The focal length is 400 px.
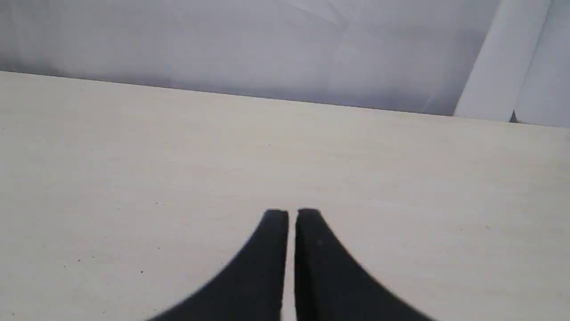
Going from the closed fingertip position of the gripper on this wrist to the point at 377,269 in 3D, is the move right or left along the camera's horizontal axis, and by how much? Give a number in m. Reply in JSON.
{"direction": "right", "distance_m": 0.082}

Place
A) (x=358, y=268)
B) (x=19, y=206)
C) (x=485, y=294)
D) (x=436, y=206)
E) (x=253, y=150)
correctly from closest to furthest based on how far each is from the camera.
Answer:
(x=358, y=268)
(x=485, y=294)
(x=19, y=206)
(x=436, y=206)
(x=253, y=150)

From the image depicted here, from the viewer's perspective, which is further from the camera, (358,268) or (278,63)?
(278,63)

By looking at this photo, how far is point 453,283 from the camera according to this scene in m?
0.359

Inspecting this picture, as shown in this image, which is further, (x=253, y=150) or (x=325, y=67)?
(x=325, y=67)

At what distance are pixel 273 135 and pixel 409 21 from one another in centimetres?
28.6

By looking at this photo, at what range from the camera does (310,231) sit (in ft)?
0.327

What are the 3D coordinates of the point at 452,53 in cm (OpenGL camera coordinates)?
(27.2, 15.9, -65.3)

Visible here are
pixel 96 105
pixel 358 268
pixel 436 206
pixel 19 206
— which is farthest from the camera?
pixel 96 105

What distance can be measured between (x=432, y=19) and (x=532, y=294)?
1.411 feet

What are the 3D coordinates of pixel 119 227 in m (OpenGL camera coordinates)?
(-0.159, -0.073, -0.384)

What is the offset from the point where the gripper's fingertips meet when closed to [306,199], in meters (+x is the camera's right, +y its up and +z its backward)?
(0.022, -0.028, -0.326)

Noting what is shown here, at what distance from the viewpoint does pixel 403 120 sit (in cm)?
66.0

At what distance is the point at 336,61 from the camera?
26.36 inches

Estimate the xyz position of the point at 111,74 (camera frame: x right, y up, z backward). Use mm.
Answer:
(-302, 133, -698)

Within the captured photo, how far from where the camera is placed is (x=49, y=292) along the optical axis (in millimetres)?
313

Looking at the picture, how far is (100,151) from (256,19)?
1.028 feet

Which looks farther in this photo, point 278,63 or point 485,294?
point 278,63

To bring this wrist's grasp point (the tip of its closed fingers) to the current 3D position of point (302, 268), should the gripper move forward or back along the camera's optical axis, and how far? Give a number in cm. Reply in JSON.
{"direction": "back", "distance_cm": 2.5}

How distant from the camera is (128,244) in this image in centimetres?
36.5

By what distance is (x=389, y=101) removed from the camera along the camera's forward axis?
27.63 inches

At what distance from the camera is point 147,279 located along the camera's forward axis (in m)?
0.332

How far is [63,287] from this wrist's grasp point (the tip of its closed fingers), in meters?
0.279

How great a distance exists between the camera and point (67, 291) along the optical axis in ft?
1.033

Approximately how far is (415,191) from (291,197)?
0.152m

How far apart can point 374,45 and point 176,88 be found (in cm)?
34.7

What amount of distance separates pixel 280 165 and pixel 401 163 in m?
0.165
